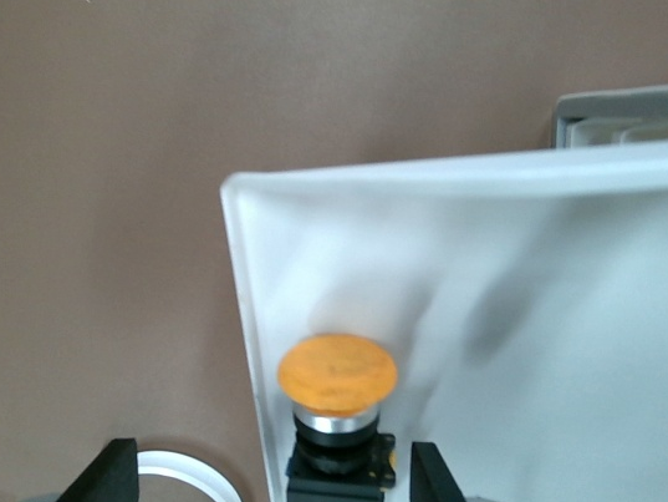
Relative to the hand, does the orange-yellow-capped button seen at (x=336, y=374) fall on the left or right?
right
